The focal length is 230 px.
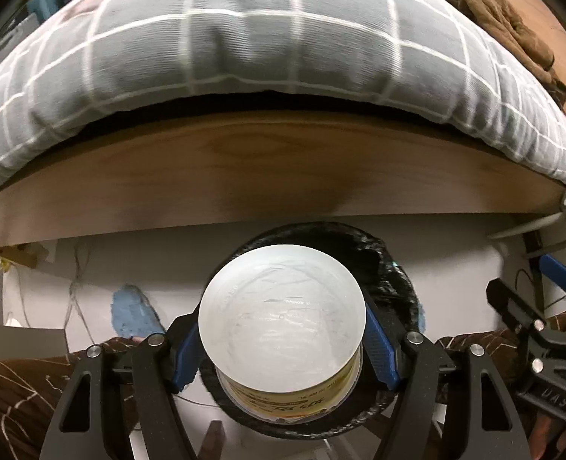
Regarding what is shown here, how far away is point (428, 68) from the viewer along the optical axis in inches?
3.05

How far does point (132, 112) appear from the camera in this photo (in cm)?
11.4

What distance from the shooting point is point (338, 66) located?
0.270ft

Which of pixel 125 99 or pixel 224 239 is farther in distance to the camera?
pixel 224 239

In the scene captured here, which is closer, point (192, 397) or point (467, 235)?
point (192, 397)

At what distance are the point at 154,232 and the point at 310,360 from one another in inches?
21.74

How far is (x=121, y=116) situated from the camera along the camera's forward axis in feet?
0.37

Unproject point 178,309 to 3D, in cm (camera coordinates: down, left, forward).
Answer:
(17.7, 23.5, 46.4)

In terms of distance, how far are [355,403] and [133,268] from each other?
1.769 ft

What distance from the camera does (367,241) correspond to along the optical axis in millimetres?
282

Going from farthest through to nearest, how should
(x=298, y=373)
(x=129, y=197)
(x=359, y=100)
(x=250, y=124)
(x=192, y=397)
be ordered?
(x=192, y=397) > (x=129, y=197) > (x=250, y=124) > (x=359, y=100) > (x=298, y=373)

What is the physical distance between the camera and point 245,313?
80 millimetres

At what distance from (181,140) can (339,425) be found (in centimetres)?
33.3

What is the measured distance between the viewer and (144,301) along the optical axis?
445 mm

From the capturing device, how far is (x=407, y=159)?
0.590 feet

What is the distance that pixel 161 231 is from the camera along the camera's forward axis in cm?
51.3

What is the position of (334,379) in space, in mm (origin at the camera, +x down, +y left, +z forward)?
(51, -18, 66)

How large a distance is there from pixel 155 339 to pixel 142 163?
135 mm

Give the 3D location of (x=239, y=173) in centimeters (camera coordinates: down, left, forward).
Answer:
(-4.6, 3.6, 18.6)

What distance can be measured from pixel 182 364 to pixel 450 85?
176mm

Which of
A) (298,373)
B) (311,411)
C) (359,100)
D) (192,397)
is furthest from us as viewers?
(192,397)

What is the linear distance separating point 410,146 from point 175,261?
1.661 feet

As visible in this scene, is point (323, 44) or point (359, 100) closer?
point (323, 44)
